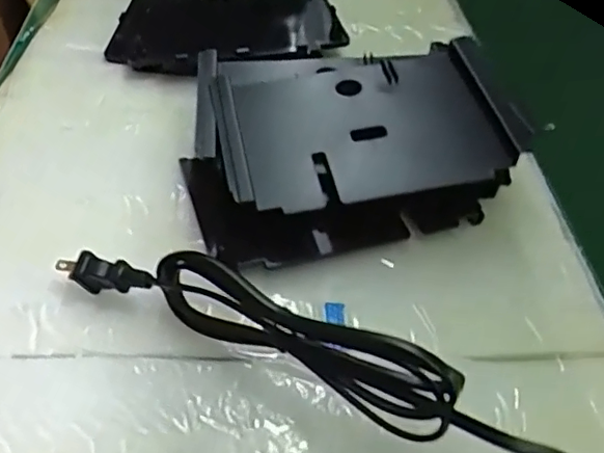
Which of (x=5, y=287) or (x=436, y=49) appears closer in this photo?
(x=5, y=287)

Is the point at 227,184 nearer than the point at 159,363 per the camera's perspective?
No

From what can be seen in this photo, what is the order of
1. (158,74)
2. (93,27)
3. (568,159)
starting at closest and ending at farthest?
(158,74)
(93,27)
(568,159)

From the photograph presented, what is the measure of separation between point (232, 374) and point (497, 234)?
0.20 meters

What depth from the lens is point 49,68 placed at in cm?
54.9

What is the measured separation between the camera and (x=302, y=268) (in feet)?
1.22

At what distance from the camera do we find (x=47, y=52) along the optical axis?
1.856ft

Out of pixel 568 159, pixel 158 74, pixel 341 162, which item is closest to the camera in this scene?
pixel 341 162

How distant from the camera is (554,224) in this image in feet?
1.33

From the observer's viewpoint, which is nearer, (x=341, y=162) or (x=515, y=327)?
(x=515, y=327)

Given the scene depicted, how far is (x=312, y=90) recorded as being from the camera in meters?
0.43

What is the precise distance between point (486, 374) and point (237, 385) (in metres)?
0.14

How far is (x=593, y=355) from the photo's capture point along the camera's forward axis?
1.147ft

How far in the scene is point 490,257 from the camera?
16.06 inches

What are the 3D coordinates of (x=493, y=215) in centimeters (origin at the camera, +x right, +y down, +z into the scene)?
(13.0, -0.7, 42.0)

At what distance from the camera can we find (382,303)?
0.38 metres

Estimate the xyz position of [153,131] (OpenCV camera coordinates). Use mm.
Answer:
(-112, -71, 464)

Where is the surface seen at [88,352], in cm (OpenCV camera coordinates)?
(-11.5, 6.8, 33.5)

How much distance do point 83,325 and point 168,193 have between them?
0.11 metres

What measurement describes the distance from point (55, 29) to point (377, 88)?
33.6 centimetres

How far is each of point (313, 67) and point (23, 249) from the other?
0.780 feet

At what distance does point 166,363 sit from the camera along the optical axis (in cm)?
33.3
